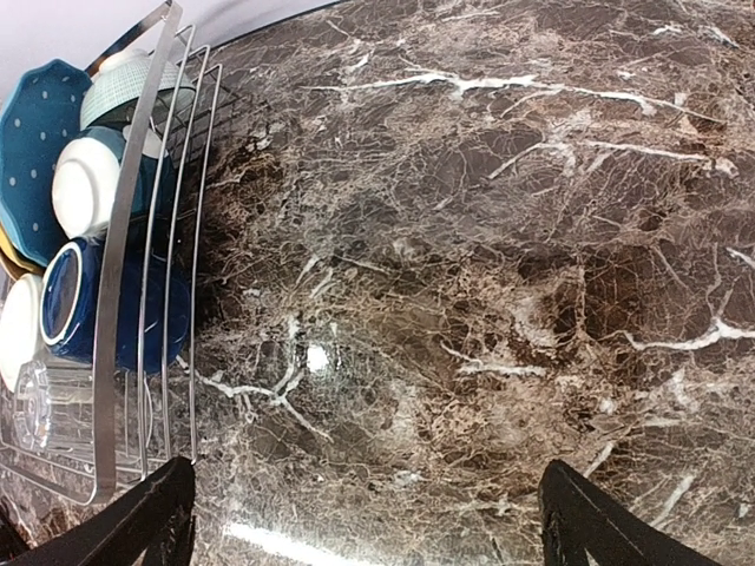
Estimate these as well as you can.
When the blue plate at pixel x=40, y=114 and the mug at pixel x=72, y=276 are compared, the object closer to the robot's fingertips is the mug.
Looking at the gripper, you'd find the rack at pixel x=126, y=403 off to the left in this shot.
The way the rack at pixel x=126, y=403 must go, vertically in the frame, to land at the mug is up.
Pushing the mug to the rack at pixel x=126, y=403 moves it, in depth from the camera, farther
